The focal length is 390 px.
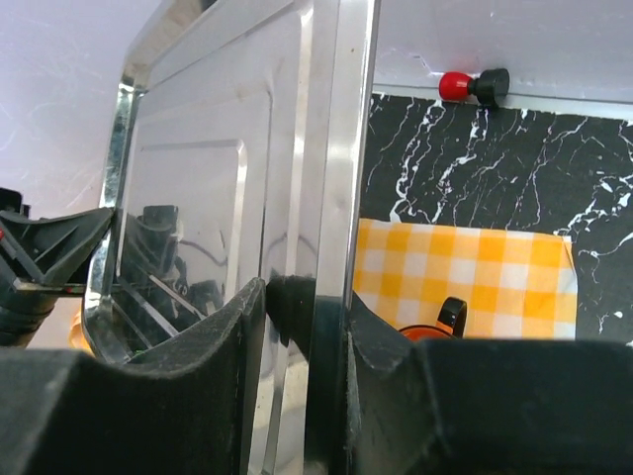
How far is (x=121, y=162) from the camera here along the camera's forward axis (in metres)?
0.356

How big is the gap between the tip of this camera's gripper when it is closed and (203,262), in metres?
0.075

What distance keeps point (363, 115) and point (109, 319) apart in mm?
329

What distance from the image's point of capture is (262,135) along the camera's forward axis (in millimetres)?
163

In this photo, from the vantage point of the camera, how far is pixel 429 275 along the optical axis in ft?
1.378

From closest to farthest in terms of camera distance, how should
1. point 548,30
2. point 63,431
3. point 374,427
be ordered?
point 63,431, point 374,427, point 548,30

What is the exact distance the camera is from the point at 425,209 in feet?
1.500

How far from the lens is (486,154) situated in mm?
446

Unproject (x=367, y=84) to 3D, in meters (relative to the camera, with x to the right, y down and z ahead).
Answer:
(0.013, -0.042, 0.103)

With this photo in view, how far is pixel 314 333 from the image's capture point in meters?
0.108

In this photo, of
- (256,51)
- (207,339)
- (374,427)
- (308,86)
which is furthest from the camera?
(256,51)

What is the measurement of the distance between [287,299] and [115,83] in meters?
0.587

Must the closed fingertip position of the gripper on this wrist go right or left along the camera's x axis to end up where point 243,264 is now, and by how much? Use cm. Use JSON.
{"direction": "left", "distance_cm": 2.3}

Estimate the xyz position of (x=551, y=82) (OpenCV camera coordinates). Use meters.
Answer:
(0.263, -0.178, 0.432)

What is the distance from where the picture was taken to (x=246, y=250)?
0.542 feet

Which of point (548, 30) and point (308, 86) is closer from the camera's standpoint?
point (308, 86)

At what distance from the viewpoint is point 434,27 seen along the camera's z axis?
0.448m

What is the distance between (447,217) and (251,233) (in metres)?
0.330

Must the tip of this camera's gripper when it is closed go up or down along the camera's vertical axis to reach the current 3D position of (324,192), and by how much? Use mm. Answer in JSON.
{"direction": "up", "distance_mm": 31}

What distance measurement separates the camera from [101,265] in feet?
1.168

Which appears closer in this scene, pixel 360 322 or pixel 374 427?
pixel 374 427

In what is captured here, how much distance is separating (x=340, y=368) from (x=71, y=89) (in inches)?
23.75

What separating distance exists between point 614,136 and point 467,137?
0.144 meters

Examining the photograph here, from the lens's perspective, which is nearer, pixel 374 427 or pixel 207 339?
pixel 374 427

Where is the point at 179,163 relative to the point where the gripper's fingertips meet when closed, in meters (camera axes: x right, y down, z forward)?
(-0.079, -0.065, 0.095)

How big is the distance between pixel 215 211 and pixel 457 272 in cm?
29.4

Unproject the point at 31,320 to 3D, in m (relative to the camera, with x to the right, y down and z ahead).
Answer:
(-0.270, 0.074, 0.363)
